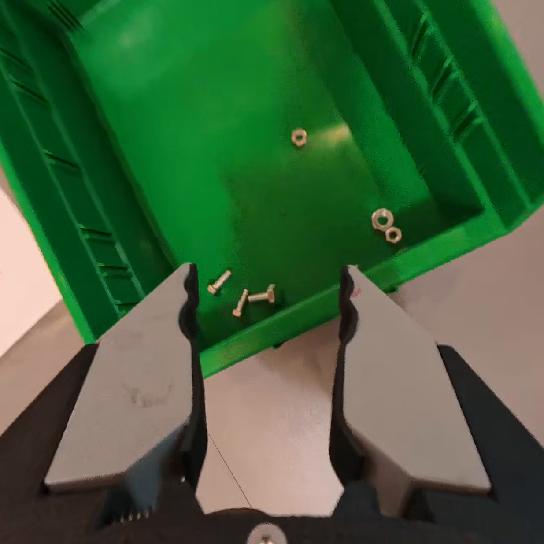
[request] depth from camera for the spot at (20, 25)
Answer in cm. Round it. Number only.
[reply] 24
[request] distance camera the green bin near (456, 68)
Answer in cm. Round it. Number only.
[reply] 17
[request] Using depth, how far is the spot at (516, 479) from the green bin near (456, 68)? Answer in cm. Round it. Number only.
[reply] 17
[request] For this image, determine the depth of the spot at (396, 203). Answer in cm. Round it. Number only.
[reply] 24
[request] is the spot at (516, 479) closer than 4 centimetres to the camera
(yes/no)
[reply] no
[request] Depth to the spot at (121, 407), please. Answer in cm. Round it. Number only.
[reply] 7
